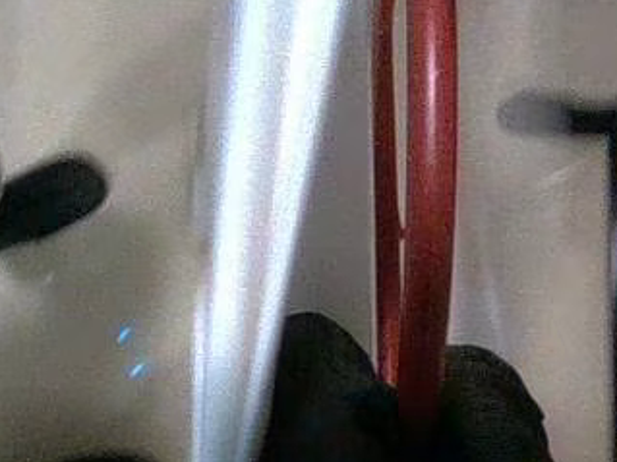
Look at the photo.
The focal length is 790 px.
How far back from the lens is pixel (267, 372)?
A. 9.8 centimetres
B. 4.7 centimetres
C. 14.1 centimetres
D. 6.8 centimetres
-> D
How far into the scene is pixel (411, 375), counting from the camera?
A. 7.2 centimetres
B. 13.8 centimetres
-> A
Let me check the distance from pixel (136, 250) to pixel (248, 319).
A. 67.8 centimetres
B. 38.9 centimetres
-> A
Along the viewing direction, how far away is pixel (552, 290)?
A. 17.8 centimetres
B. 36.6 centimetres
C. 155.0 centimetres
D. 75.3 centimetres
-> D
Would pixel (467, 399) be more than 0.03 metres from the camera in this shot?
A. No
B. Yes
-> B
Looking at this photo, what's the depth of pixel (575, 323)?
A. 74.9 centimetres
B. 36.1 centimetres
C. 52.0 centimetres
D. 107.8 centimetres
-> A
